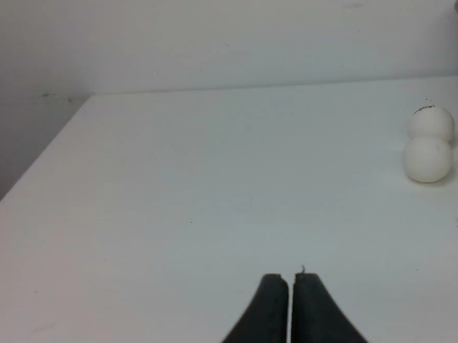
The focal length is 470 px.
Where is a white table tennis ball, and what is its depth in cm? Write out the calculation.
Pixel: (428, 153)
Opposite edges: (427, 137), (427, 182)
Size in the image = 182 - 137 = 45 px
True size: about 3.8 cm
Depth = focal length * true size / size in the image = 470 * 3.8 / 45 = 39.7 cm
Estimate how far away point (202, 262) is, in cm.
34.7
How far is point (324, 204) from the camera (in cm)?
38.8
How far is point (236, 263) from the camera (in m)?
0.343
